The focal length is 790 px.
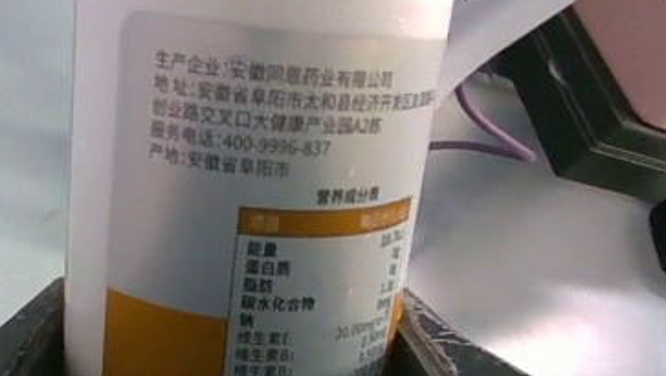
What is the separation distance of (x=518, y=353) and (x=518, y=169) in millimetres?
213

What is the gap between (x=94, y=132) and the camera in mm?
98

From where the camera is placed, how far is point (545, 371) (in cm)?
62.5

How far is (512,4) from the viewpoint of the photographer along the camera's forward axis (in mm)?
437

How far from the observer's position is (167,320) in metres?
0.10

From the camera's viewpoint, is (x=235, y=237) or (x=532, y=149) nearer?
(x=235, y=237)

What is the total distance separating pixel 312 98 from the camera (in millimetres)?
91

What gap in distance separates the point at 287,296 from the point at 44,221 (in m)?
0.41

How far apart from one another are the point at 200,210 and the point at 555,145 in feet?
2.39

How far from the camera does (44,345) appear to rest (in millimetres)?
105

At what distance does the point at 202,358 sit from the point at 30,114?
45.9 cm

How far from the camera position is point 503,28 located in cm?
44.5

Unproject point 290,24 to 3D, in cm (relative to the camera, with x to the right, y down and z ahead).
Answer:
(-0.5, -1.8, 8.8)

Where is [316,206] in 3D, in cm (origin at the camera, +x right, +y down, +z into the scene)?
(-0.2, 0.2, 9.6)

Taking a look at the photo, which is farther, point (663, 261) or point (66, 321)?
point (663, 261)

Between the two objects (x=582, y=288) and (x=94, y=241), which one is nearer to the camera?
(x=94, y=241)

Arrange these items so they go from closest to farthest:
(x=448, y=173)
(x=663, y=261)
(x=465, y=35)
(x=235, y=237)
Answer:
1. (x=235, y=237)
2. (x=465, y=35)
3. (x=448, y=173)
4. (x=663, y=261)

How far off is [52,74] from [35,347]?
47.9cm

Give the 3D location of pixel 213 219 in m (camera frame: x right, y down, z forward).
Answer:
(-0.014, 0.004, 0.093)

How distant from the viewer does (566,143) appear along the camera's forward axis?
77.5cm

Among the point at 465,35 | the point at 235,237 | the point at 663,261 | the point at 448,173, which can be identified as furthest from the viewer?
the point at 663,261

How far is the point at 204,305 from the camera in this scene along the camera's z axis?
0.10 m
